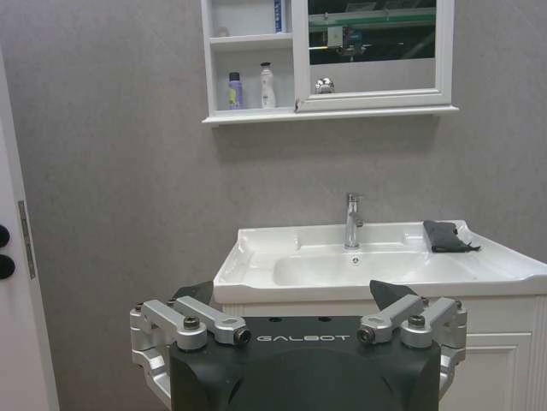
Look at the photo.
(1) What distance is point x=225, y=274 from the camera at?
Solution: Depth: 84.4 cm.
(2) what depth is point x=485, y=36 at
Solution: About 108.0 cm from the camera.
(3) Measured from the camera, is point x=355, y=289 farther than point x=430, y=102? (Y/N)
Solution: N
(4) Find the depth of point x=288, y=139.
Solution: Roughly 116.1 cm.
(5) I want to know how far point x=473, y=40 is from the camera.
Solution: It's about 108.4 cm away.
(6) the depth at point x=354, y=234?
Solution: Its depth is about 112.5 cm.
